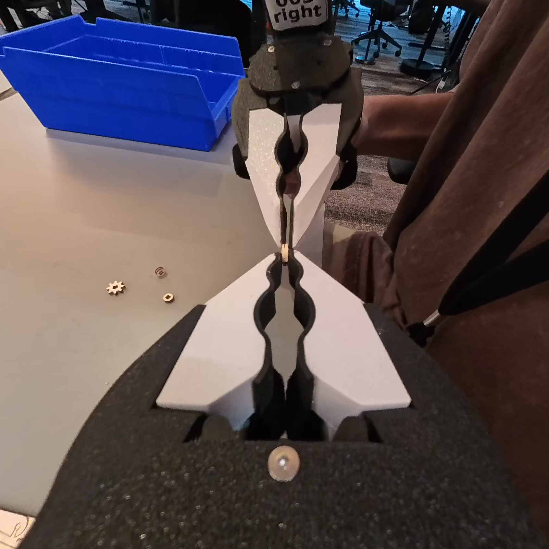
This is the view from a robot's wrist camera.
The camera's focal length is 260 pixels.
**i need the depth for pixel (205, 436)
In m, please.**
0.058 m

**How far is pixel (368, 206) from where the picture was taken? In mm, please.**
1407 mm

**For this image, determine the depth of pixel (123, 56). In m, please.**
0.512 m

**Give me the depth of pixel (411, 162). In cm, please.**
33.4 cm

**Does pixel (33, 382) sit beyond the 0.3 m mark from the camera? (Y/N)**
N

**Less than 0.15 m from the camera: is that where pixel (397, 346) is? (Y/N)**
Y

